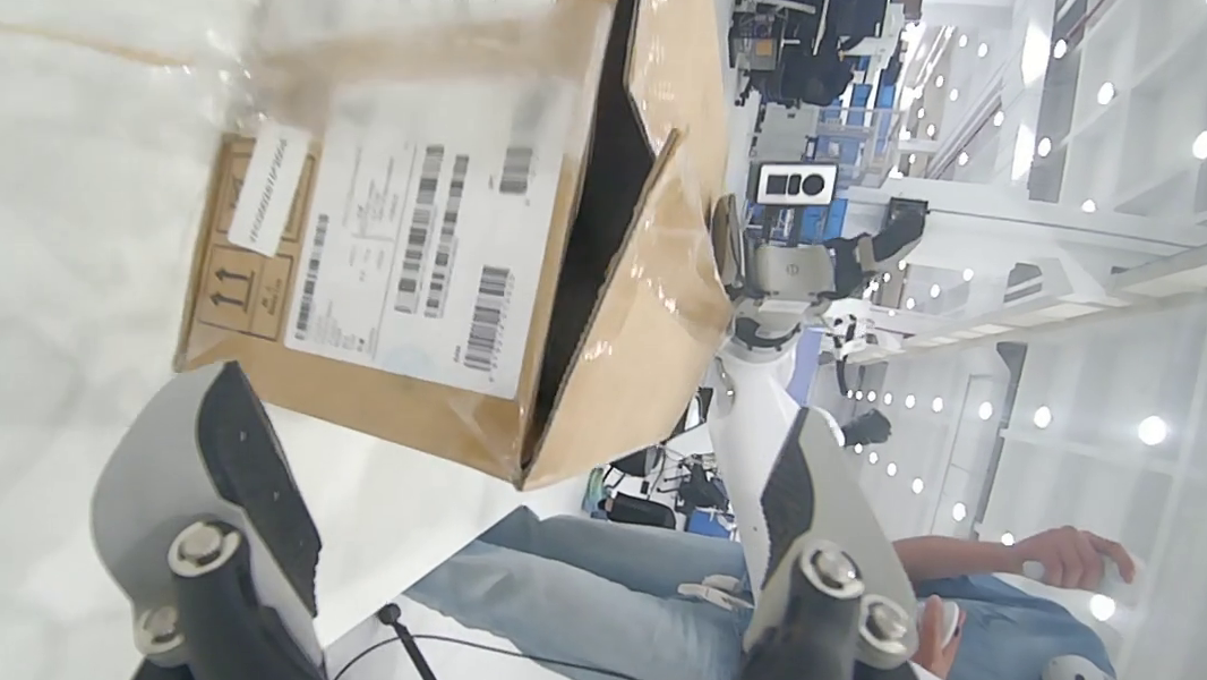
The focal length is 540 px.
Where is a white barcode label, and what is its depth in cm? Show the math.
Location: (482, 342)
Edges: (477, 369), (499, 267)
Apparent size = √((499 − 477)² + (369 − 267)²) = 104 px
Actual size ≈ 3.5 cm
Distance = focal length × actual size ÷ apparent size = 540 × 3.5 ÷ 104 = 18.2 cm
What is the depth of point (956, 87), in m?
6.222
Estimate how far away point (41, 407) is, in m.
0.185
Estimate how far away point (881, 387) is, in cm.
734.0
